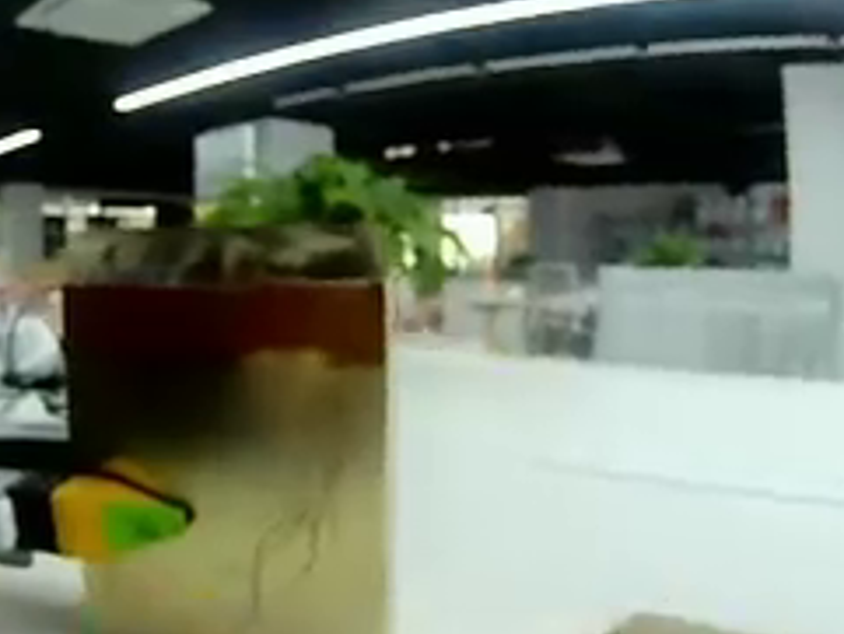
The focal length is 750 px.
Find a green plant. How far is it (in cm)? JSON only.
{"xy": [330, 190], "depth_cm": 97.9}
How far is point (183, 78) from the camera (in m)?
5.233
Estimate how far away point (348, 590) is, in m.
0.261
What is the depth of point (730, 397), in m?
0.875
